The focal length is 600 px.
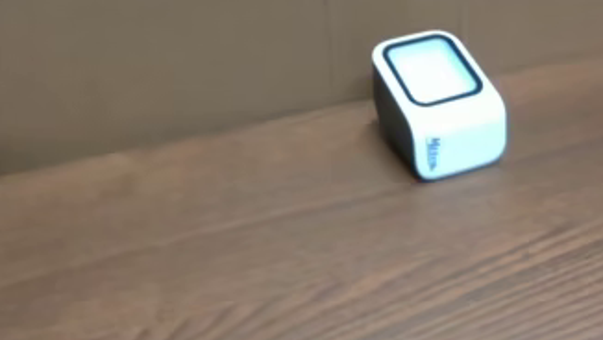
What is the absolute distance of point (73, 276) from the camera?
487mm

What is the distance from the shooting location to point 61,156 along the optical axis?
0.648 metres

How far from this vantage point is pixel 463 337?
399mm

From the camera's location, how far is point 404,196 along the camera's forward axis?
20.72 inches

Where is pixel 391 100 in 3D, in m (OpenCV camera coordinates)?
(0.080, -0.063, 0.541)

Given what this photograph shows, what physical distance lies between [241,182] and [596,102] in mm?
373

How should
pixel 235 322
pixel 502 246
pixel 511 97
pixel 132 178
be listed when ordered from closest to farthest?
pixel 235 322 → pixel 502 246 → pixel 132 178 → pixel 511 97

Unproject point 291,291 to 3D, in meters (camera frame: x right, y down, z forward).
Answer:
(-0.008, 0.090, 0.449)

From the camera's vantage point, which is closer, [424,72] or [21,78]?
[424,72]

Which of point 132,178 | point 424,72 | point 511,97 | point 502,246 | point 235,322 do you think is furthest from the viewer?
point 511,97

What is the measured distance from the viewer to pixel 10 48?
57.6 centimetres

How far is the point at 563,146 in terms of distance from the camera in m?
0.562

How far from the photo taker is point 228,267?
0.476 m

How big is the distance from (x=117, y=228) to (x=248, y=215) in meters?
0.118

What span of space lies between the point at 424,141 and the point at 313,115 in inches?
6.82

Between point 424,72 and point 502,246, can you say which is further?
point 424,72

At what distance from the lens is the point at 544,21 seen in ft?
2.221

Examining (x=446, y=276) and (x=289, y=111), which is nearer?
(x=446, y=276)

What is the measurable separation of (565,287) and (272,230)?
227 millimetres

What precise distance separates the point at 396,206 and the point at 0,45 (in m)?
0.405

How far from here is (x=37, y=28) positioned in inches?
22.49

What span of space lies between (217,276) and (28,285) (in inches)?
6.13

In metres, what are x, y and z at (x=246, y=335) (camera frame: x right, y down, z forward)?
(-0.038, 0.115, 0.418)
